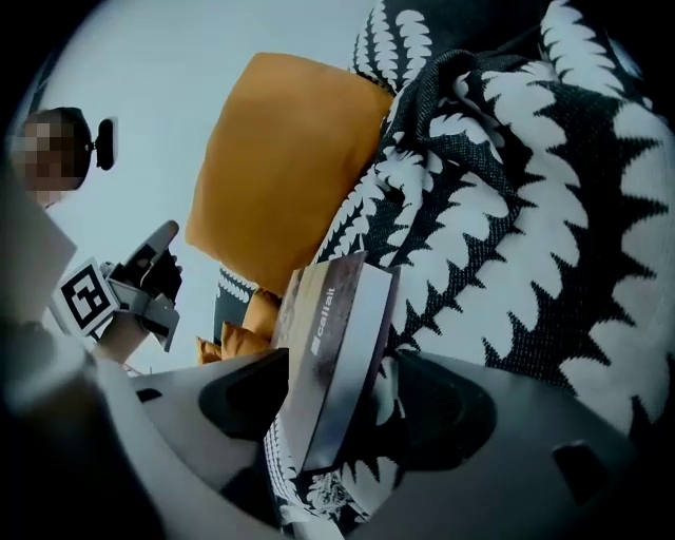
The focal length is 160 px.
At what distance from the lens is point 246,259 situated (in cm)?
29.7

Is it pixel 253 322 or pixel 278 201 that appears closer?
pixel 278 201

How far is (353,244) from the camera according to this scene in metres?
0.199

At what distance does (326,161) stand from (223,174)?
0.628 feet

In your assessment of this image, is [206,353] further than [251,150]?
Yes

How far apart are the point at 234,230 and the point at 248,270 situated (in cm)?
8.7

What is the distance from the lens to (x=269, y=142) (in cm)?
21.0

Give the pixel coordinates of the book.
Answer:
(339, 339)

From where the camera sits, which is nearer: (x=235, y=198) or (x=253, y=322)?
(x=235, y=198)

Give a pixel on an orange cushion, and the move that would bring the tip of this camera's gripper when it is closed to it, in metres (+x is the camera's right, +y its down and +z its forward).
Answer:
[280,158], offset (-0.089, -0.233, 0.116)

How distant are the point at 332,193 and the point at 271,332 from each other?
1.216 ft

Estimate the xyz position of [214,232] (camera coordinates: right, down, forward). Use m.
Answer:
(-0.250, -0.073, 0.271)

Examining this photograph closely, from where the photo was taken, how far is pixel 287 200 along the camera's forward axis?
0.837 feet

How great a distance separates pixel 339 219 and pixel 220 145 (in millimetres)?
271

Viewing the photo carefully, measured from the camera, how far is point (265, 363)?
0.065 metres

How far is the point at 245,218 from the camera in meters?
0.261

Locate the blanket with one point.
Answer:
(527, 210)

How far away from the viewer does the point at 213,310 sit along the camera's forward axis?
591 mm

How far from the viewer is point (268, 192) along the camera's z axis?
0.245m

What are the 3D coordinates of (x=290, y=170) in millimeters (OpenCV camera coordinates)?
(-79, -161, 232)
